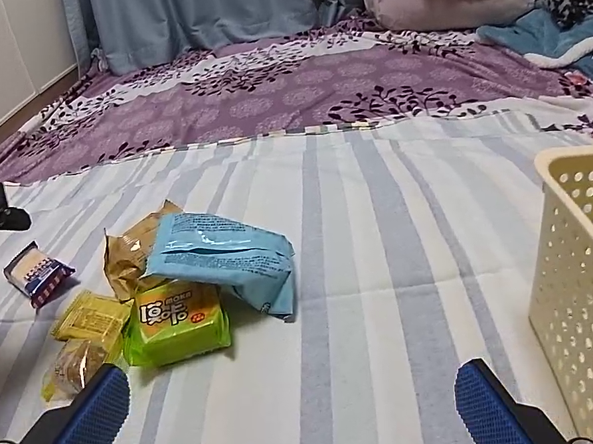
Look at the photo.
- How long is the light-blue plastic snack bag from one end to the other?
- about 103 mm
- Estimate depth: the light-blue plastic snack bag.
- about 273 mm
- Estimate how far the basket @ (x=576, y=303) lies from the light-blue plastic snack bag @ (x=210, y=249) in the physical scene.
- about 223 mm
